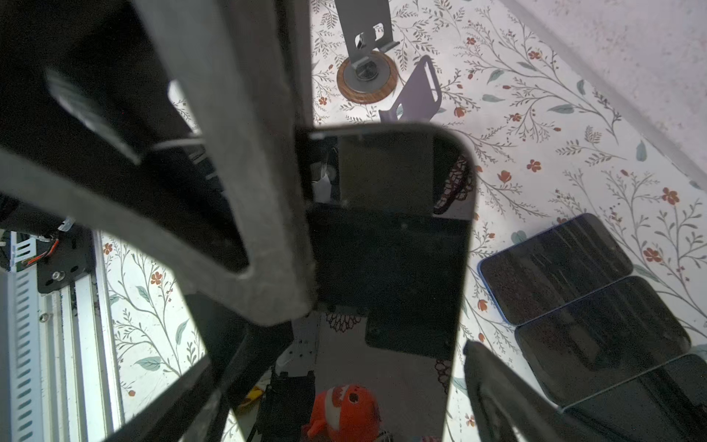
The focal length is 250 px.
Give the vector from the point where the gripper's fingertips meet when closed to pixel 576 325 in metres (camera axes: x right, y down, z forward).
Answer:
(0.232, 0.056, 0.158)

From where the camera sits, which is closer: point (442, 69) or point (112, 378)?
point (112, 378)

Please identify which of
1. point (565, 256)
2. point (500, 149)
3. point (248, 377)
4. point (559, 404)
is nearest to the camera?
point (248, 377)

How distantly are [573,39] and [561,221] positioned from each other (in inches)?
11.29

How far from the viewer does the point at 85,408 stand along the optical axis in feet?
0.93

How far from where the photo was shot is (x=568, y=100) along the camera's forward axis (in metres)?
0.34

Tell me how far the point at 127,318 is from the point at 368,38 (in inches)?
17.81

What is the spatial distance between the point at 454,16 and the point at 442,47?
66 millimetres

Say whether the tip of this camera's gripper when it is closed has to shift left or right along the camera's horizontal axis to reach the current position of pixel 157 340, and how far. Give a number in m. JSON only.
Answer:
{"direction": "left", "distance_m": 0.235}

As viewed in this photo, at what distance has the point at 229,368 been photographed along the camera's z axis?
7.5 centimetres

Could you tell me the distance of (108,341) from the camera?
305mm

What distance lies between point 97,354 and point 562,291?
544 millimetres

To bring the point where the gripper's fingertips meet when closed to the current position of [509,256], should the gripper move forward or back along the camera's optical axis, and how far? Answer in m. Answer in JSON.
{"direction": "forward", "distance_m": 0.185}

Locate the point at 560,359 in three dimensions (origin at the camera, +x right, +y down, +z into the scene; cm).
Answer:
(20.9, 13.6, 24.7)

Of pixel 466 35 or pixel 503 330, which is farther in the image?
pixel 466 35

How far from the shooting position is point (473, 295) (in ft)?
0.91

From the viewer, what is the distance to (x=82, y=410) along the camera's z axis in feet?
0.93

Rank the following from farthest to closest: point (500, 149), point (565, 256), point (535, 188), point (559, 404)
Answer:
1. point (500, 149)
2. point (535, 188)
3. point (565, 256)
4. point (559, 404)

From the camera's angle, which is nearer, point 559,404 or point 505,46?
point 559,404

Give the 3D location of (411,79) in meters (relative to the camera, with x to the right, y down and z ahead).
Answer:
(0.063, -0.133, 0.260)

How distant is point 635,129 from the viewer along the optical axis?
317 mm

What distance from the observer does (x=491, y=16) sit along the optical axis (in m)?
0.40

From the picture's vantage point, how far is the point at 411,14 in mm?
418

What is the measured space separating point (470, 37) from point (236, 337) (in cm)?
48.9

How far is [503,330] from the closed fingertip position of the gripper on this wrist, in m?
0.25

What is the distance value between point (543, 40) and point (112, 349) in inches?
28.11

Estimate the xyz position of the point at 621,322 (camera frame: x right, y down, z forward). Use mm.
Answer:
(273, 103, 249)
